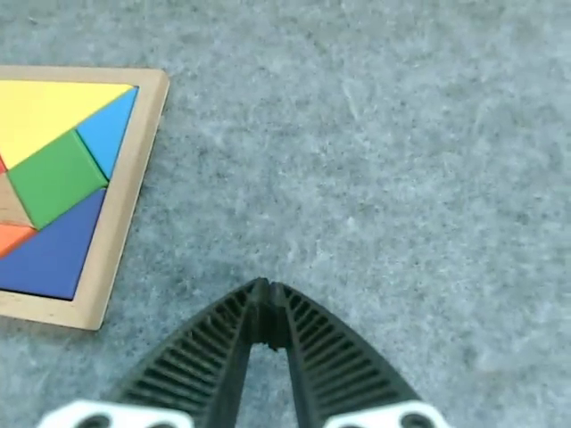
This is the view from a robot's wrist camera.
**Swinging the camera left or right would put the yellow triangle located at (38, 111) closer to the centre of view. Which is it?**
left

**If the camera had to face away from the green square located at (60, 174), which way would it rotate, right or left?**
right

